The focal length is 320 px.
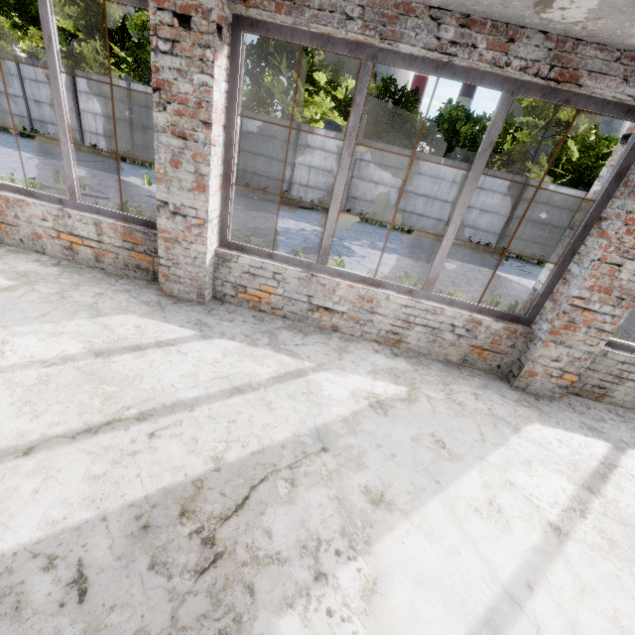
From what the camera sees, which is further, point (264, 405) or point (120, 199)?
point (120, 199)

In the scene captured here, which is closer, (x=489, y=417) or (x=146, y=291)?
(x=489, y=417)

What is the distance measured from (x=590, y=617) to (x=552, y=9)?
3957 mm

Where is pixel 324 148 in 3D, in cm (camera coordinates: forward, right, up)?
(1627, 38, 867)

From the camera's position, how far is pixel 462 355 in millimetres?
3984

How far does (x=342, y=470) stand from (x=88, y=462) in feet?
5.64

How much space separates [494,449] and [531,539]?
76 cm

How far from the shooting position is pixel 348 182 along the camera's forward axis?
51.7 feet

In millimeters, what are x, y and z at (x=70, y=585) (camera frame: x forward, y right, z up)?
(1542, -1197, -1303)

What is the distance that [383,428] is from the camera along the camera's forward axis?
9.36 feet

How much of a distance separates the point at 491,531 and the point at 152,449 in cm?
245

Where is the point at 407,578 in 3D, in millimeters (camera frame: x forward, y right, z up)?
(1867, 528, -1538)

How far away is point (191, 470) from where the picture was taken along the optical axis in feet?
7.07

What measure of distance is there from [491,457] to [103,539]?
9.58 feet

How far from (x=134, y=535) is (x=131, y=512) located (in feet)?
0.45

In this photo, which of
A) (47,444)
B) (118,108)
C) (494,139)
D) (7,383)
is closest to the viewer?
(47,444)

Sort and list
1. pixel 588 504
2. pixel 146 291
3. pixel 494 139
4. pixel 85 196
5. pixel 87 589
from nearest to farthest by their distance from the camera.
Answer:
pixel 87 589 → pixel 588 504 → pixel 494 139 → pixel 146 291 → pixel 85 196

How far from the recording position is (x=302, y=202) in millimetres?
16250

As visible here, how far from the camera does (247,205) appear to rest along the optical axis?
1448 centimetres

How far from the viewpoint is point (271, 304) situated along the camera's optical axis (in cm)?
407

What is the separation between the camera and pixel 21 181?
32.5 feet

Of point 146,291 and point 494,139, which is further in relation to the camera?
point 146,291

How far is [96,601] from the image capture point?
4.97 feet
